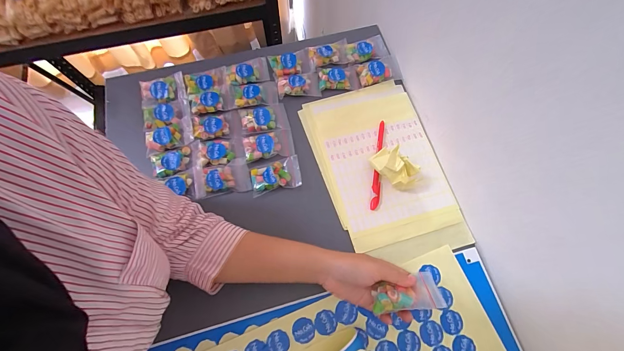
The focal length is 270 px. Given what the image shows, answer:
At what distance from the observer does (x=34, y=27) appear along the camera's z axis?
0.737 m

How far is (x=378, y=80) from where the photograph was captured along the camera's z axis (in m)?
0.477

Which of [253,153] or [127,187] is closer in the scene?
[127,187]

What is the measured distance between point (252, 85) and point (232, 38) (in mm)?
1181

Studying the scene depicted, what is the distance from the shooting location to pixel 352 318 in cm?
35.5

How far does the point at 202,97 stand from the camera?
451 millimetres

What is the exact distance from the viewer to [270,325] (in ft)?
1.150

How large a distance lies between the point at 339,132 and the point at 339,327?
28.0 centimetres

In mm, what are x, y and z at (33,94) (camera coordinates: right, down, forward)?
(-202, -59, 199)

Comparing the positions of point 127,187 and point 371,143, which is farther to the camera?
point 371,143

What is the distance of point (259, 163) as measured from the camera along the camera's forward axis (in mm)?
421

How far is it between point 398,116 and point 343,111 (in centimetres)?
9.1

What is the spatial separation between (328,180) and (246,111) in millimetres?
175

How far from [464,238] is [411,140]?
0.166 meters

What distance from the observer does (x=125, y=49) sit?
4.040 ft

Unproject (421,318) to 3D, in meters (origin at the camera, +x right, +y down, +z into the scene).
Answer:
(0.141, 0.185, 0.354)

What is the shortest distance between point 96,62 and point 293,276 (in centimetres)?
162.5

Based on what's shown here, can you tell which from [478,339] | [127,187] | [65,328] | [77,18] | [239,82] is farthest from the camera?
[77,18]

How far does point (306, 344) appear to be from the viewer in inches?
13.44

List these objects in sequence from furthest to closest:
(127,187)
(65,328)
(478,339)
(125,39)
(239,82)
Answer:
(125,39), (239,82), (478,339), (127,187), (65,328)

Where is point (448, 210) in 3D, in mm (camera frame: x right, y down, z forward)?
(202, 52, 404)

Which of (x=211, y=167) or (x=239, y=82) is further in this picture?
(x=239, y=82)

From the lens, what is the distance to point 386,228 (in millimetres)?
395
